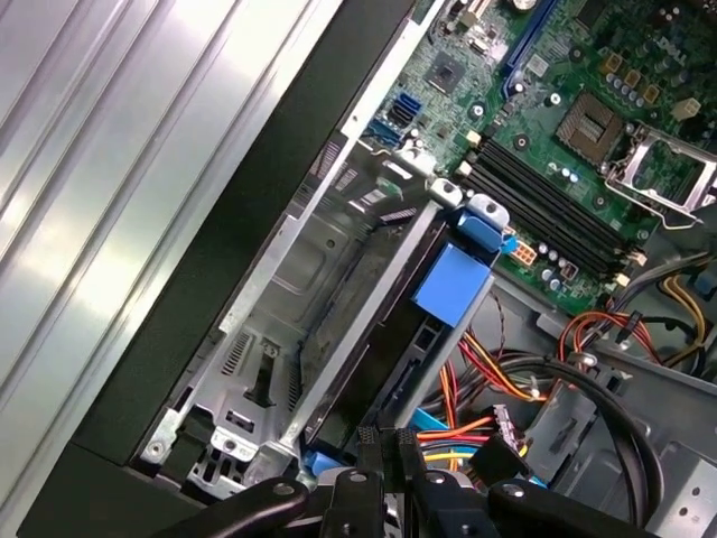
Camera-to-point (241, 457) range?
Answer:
16.1 cm.
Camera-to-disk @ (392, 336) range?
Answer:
17.2 cm.
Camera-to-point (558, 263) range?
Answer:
31.9 cm.
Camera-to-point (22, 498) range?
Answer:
30.6 cm.
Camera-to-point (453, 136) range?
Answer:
30.9 cm.
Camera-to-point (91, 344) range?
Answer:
30.4 cm.
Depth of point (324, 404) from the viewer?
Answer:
17.0 cm.
